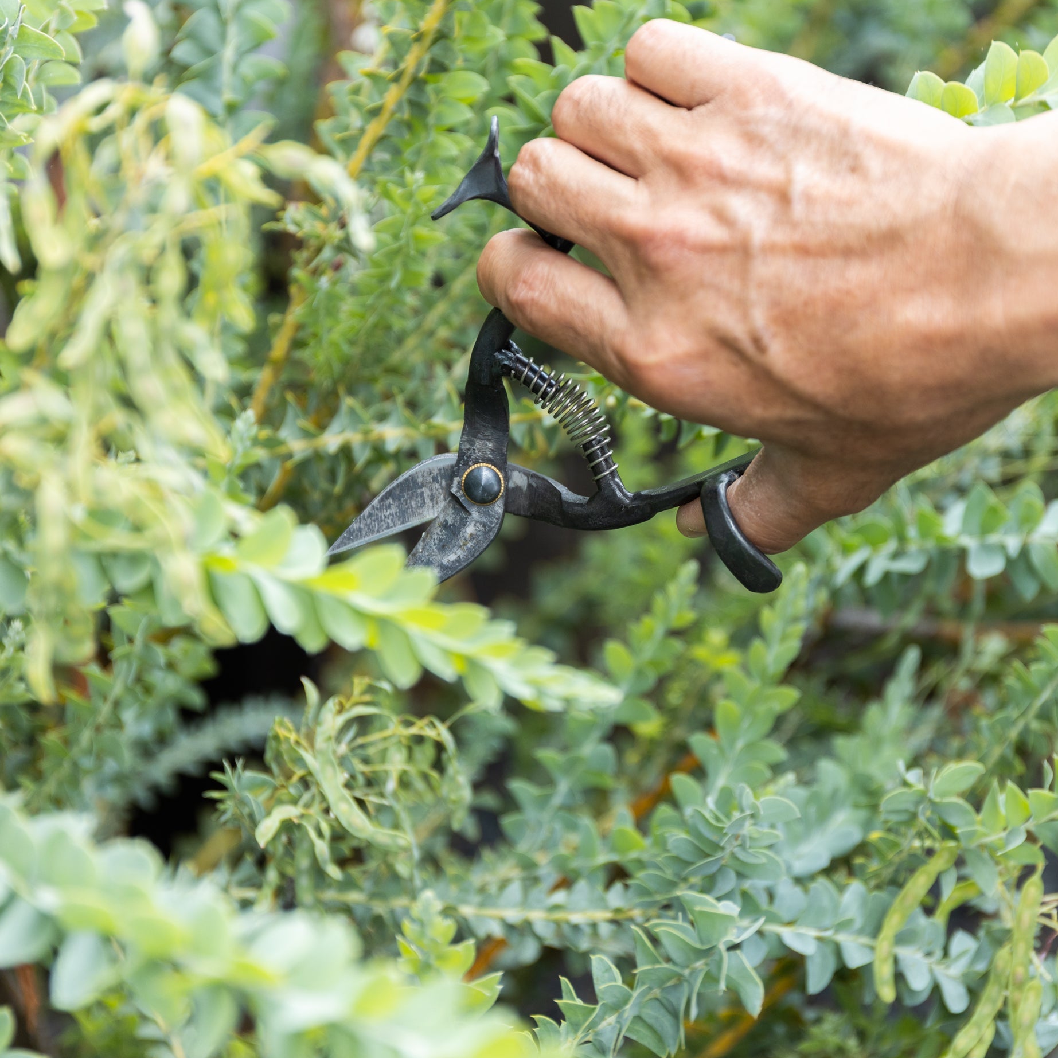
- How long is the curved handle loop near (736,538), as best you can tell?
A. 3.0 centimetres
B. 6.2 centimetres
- A.
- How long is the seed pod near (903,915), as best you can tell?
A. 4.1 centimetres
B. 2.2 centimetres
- A.
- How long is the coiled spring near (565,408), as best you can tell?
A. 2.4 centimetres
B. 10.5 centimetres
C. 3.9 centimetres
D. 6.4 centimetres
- C.
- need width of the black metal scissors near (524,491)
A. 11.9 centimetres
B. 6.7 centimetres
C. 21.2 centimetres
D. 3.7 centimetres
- A.
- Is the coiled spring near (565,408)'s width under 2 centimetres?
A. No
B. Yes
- B.
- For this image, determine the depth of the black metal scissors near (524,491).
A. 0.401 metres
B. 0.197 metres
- A.
